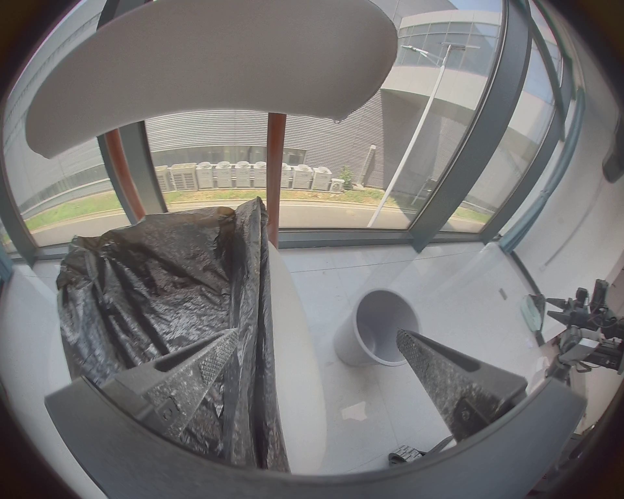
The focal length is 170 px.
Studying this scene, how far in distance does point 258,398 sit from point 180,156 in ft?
2.372

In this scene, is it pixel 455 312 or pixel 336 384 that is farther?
pixel 455 312

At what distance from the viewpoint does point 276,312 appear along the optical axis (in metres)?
0.182

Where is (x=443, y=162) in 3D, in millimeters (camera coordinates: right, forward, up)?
(730, 727, 489)

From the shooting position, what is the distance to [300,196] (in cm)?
73.6

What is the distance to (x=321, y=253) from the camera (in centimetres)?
86.1

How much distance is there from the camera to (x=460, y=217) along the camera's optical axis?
1251mm

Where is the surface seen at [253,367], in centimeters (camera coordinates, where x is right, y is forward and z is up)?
(-4.6, 11.1, -9.1)

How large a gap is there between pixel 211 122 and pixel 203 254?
53.3 cm

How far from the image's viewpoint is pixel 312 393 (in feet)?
0.447

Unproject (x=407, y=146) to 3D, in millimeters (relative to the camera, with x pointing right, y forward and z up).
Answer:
(437, 638, 475)

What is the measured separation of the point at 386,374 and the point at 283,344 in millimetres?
607

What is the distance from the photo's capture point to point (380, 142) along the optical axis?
0.610 m

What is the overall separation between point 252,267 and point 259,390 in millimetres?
108

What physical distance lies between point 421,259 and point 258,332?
3.907 ft

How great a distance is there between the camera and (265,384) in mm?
109

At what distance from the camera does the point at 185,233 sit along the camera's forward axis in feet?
0.567

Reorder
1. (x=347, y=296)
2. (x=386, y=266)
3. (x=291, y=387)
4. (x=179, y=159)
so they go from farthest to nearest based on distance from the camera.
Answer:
(x=386, y=266)
(x=347, y=296)
(x=179, y=159)
(x=291, y=387)

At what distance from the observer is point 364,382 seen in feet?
1.618

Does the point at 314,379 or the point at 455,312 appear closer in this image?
the point at 314,379

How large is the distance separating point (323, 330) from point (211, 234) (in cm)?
55.2

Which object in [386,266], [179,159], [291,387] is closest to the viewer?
[291,387]

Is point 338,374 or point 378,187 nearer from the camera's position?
point 338,374
